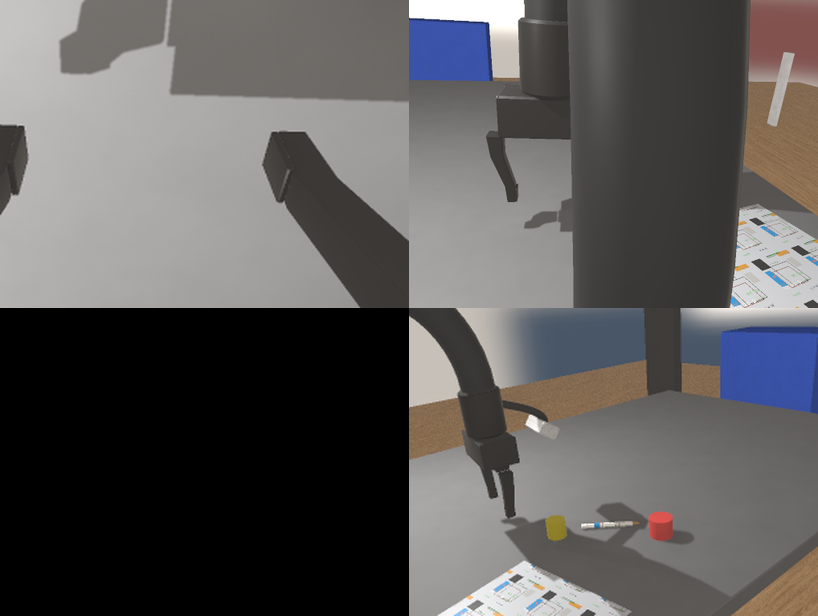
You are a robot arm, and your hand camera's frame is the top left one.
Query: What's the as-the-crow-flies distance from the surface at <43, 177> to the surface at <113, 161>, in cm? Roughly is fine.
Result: 4
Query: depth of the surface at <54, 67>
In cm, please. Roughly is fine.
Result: 17
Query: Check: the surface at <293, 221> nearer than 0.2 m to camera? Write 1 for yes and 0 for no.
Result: 0
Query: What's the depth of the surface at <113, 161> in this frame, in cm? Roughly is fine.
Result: 20
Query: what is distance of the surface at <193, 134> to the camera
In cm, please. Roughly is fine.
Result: 20
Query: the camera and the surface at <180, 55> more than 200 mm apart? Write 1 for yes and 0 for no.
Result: 0
